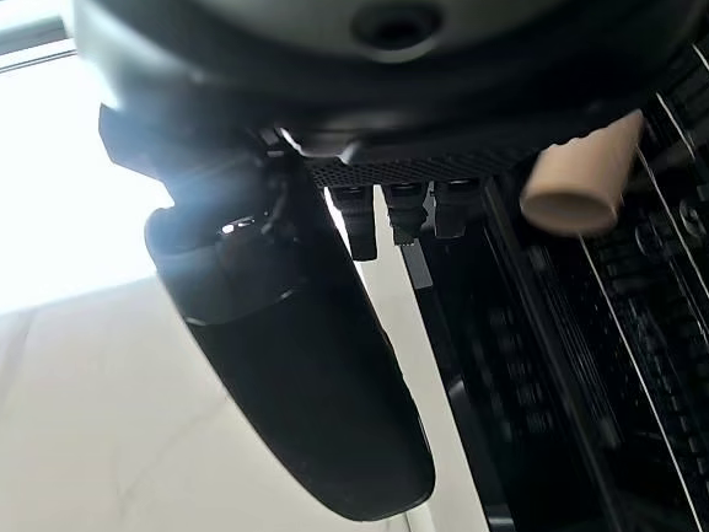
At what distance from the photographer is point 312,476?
78 millimetres

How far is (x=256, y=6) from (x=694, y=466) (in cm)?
47.6

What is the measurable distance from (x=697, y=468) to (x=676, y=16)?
0.446 m

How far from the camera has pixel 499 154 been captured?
66 mm

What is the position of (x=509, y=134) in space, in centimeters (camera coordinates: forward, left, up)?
(5.5, -2.2, 1.9)

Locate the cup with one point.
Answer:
(580,183)

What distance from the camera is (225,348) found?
64 mm

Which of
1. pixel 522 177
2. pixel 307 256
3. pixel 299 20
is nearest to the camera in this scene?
pixel 299 20

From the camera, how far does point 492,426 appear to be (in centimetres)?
31.7

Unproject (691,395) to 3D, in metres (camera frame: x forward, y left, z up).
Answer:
(0.347, -0.315, -0.121)

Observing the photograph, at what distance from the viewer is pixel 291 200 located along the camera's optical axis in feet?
0.197

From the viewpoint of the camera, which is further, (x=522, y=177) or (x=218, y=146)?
(x=522, y=177)

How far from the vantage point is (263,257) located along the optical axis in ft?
0.195

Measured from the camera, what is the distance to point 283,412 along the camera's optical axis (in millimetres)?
70

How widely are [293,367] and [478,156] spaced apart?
0.175ft

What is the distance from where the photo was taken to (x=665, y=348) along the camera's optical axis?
14.01 inches
